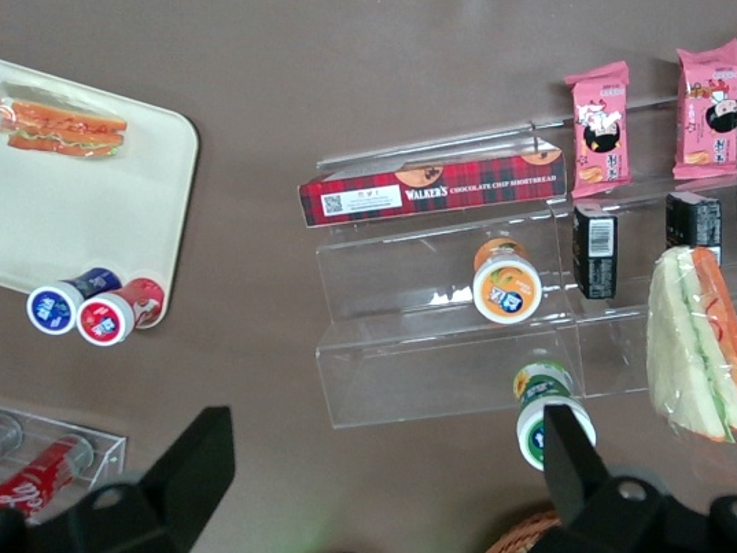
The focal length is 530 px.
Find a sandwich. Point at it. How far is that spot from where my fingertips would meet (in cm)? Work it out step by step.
Where the fingertips would meet: pixel (392, 410), depth ≈ 15.5 cm
Sandwich: pixel (704, 389), depth ≈ 36.2 cm
Forward = object depth - fingertip depth = 36.2 - 15.5 = 20.7 cm
Right of the fingertips ≈ 20.2 cm
Down from the fingertips ≈ 5.7 cm
Total distance = √(forward² + right² + down²) = √(20.7² + 20.2² + 5.7²) = 29.5 cm
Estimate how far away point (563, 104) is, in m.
0.56
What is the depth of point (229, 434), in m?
0.14
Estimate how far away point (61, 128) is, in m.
0.54
